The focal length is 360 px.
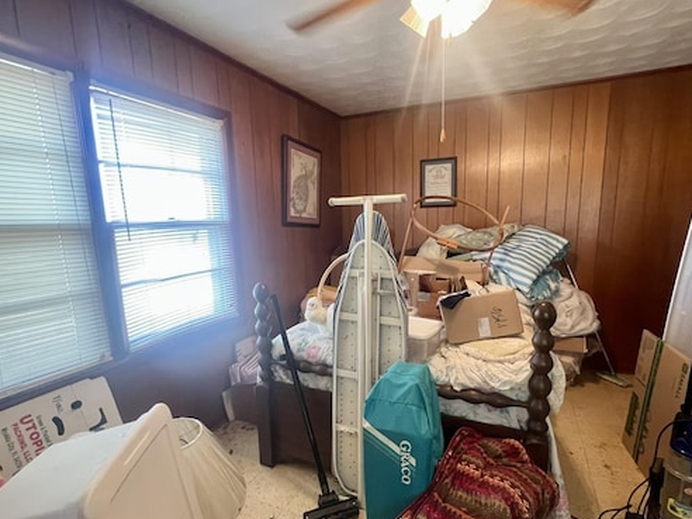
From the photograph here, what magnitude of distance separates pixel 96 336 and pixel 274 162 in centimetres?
168

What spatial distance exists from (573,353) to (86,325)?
298 centimetres

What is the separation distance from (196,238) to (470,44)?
2025mm

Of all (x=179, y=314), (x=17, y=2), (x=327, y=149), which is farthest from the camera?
(x=327, y=149)

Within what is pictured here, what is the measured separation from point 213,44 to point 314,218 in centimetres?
148

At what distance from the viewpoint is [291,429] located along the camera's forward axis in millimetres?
1880

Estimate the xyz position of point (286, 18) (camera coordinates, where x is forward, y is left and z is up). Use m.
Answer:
(1.96, 0.30, 1.23)

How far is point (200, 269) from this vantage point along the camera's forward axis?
2309 mm

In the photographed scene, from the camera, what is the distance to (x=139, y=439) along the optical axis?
34.1 inches

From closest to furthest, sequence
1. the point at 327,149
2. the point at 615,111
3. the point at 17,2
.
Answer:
the point at 17,2 < the point at 615,111 < the point at 327,149

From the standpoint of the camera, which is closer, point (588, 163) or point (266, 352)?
point (266, 352)

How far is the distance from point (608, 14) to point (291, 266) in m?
2.54

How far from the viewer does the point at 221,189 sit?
2444 mm

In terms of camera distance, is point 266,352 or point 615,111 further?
point 615,111

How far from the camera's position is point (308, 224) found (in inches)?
128

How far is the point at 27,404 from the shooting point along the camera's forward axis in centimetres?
150

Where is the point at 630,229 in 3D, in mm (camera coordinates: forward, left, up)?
(2697, -2222, 223)

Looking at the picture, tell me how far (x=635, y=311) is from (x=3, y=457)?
3.84m

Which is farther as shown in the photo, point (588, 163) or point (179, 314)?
point (588, 163)

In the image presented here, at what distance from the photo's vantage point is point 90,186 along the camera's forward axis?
1746 mm

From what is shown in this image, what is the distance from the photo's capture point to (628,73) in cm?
261

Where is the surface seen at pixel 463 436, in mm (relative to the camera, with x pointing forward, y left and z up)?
(1301, -445, -671)

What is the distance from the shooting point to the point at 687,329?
1.70 meters
